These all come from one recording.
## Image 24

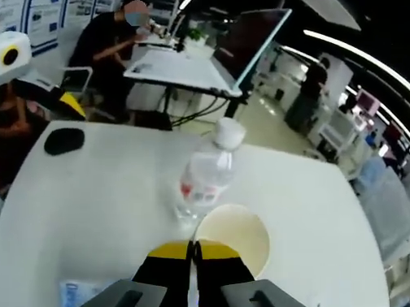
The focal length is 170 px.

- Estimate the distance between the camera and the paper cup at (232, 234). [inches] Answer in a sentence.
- The depth is 5.2 in.
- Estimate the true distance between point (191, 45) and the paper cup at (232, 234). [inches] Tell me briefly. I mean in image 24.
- Close to 106.5 in.
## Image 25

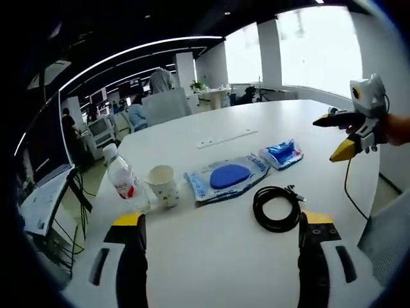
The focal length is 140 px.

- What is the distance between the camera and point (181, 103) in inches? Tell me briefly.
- About 47.9 in.
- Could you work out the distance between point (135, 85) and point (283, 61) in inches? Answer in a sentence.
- That's roughly 132.9 in.
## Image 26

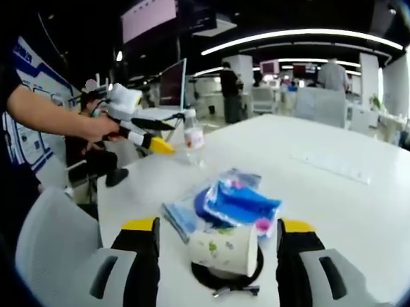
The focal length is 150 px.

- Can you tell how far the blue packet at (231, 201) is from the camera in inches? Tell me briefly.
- Around 10.5 in.
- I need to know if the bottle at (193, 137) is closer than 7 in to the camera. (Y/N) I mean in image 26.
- N
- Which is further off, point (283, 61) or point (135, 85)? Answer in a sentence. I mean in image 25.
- That would be point (135, 85).
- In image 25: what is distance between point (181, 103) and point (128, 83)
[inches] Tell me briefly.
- roughly 95.7 in
